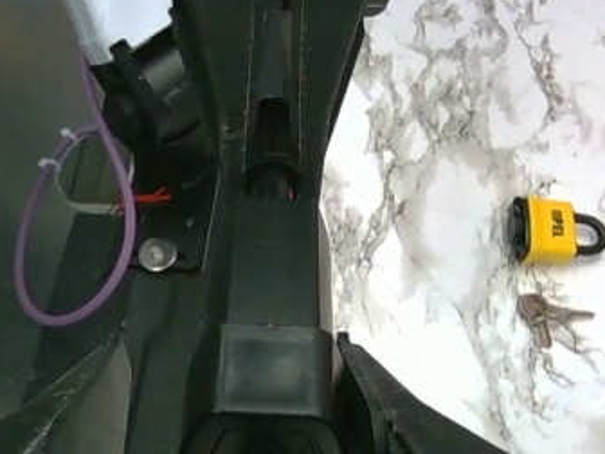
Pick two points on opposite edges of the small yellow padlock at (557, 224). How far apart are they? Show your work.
True size ~ 4.5 cm
Opposite edges: (557, 200), (557, 262)
Apparent size = 262 - 200 = 62 px
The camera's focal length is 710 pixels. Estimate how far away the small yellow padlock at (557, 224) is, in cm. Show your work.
Distance from the camera = focal length * true size / apparent size = 710 * 4.5 / 62 = 51.5 cm
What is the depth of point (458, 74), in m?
0.622
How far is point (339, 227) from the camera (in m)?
0.554
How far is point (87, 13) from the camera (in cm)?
44.2
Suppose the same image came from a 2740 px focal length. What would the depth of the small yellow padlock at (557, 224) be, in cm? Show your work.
Distance from the camera = focal length * true size / apparent size = 2740 * 4.5 / 62 = 198.9 cm
